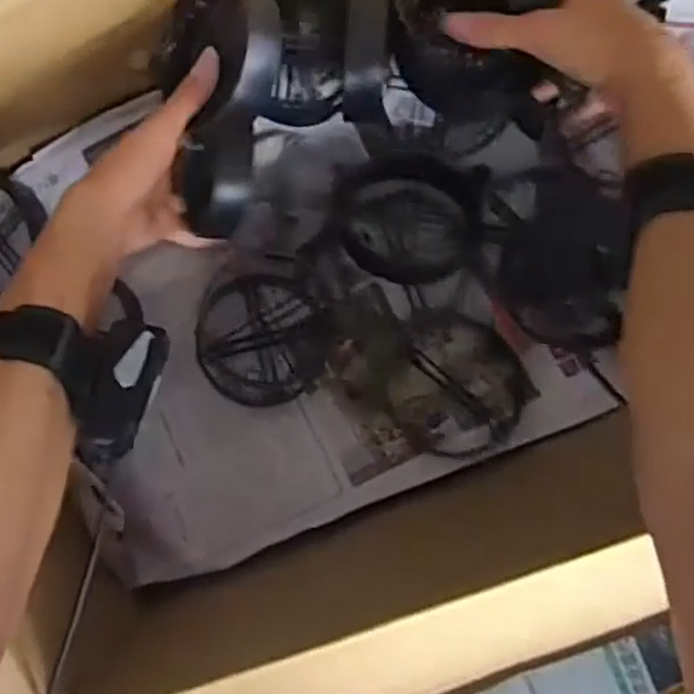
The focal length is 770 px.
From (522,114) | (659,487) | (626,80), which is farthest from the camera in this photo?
(522,114)

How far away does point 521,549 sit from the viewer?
0.552m

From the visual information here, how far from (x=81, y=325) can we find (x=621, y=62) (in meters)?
0.324

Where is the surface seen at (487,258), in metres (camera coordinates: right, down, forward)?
(0.101, -0.068, 0.583)

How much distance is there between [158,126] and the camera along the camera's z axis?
457mm

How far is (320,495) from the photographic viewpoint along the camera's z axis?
1.959 ft

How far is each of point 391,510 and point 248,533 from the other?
10.8 cm

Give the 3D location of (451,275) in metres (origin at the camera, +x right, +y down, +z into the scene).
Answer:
(0.075, -0.055, 0.586)

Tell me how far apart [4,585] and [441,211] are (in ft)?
1.255

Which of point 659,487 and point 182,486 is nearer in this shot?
point 659,487

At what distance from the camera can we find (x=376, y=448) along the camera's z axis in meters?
0.598

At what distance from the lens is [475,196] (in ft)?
1.878

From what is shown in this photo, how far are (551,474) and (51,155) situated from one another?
44.1cm

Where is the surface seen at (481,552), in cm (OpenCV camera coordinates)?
(8.9, 13.8, 56.3)

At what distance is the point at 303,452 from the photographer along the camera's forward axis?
602 millimetres

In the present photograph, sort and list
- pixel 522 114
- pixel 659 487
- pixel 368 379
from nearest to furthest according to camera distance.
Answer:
pixel 659 487 → pixel 522 114 → pixel 368 379

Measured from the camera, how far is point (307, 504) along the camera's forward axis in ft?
1.956

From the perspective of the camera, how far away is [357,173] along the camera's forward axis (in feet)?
1.894

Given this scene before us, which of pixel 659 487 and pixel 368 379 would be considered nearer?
pixel 659 487

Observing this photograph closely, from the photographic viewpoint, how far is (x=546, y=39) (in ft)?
1.457

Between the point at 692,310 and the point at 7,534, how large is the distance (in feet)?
0.996

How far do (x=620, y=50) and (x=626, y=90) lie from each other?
0.023m
